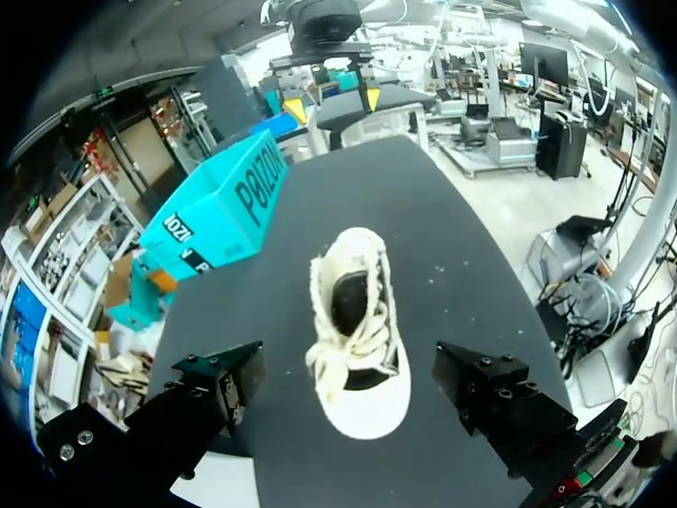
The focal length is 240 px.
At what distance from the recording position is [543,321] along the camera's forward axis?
2.161ft

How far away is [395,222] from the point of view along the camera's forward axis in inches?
15.46

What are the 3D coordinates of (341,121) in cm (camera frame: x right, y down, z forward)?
(0.6, -73.5, 115.2)

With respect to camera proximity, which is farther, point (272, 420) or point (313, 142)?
point (313, 142)

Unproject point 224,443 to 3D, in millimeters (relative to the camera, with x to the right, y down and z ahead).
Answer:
(-160, 250, 211)

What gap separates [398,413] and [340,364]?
0.242 feet

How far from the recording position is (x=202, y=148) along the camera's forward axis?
2.998m

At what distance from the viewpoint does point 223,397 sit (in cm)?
6.5

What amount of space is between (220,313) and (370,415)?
32.4cm

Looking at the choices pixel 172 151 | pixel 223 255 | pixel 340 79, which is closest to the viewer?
pixel 223 255

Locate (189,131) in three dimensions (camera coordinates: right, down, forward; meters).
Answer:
(-2.411, -1.991, 2.820)

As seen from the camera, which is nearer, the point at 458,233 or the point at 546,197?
the point at 458,233

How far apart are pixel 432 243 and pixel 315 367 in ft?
0.808

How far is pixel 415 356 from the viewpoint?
0.234 m

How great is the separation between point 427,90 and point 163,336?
4947 millimetres

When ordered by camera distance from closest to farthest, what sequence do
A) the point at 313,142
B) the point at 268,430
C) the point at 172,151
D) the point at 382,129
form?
the point at 268,430 < the point at 313,142 < the point at 382,129 < the point at 172,151

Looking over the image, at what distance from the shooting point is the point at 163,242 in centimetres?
41.1

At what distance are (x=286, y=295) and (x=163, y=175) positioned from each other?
12.168ft

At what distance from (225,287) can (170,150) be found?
150.65 inches

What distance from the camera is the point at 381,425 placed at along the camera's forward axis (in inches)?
6.44

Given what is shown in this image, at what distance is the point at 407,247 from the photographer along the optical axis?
346mm

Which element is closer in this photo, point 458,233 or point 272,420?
point 272,420

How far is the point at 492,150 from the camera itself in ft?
4.932
